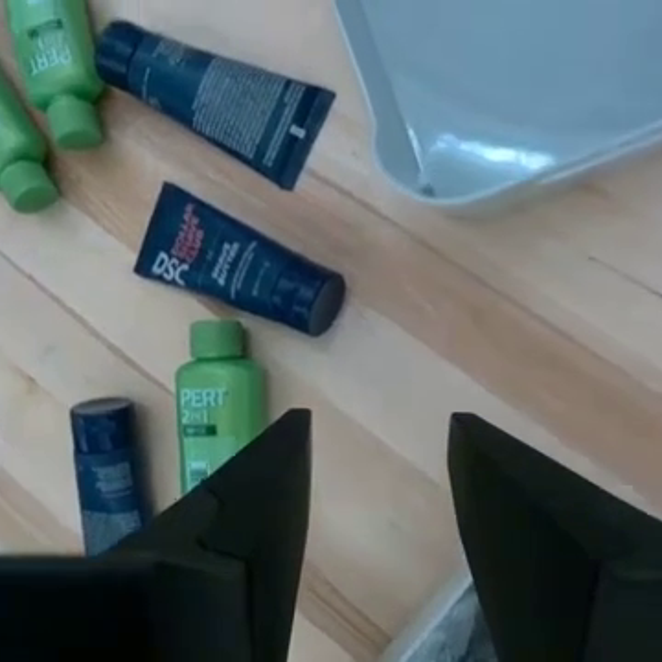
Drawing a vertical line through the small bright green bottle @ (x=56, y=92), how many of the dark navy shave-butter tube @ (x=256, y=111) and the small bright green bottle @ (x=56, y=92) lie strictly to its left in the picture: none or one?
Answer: none
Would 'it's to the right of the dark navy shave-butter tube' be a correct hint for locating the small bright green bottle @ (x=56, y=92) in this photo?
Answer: no
